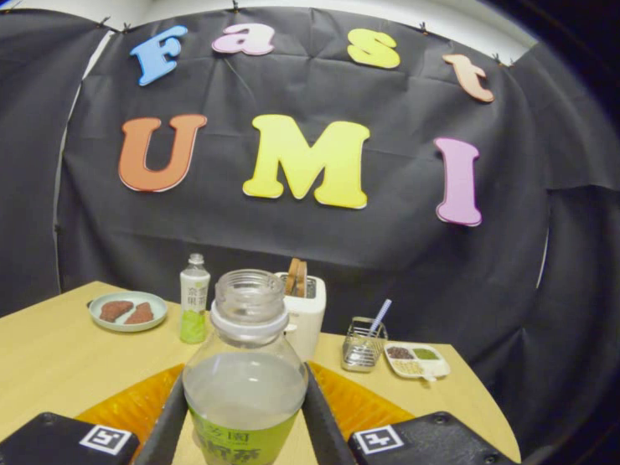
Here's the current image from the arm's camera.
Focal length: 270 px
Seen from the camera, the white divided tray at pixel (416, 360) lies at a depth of 53 centimeters.
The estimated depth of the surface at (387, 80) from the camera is 67 centimeters.
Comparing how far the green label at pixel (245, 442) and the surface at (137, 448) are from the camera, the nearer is the surface at (137, 448).
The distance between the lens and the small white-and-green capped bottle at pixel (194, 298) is 47 centimeters.
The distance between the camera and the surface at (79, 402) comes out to 19 centimeters.
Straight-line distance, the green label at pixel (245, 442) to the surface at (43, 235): 107 centimeters.
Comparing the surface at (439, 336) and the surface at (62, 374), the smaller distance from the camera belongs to the surface at (62, 374).
